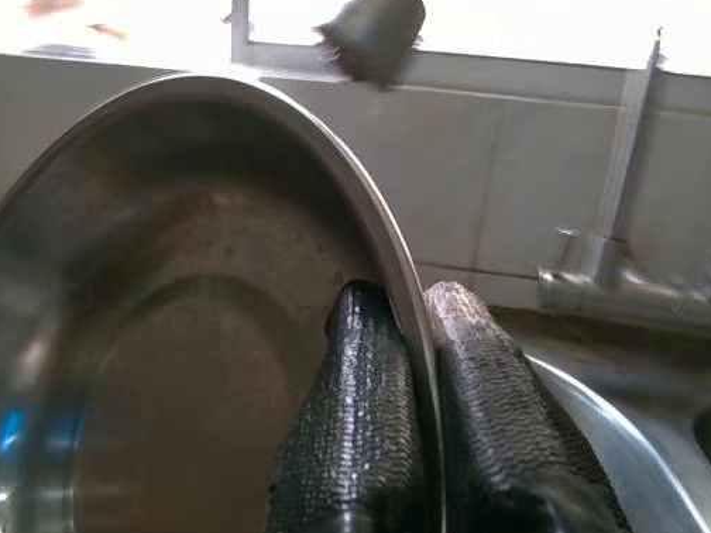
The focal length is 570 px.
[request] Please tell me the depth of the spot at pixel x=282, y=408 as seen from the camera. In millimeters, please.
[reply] 135 millimeters
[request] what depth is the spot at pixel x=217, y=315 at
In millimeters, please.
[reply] 154 millimeters
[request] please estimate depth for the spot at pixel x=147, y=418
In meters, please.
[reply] 0.162 meters
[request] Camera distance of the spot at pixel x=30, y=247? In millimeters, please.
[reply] 171 millimeters
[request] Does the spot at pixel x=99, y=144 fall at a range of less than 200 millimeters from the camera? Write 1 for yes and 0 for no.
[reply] 1
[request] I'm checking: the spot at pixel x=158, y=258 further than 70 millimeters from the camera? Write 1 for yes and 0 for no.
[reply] 1
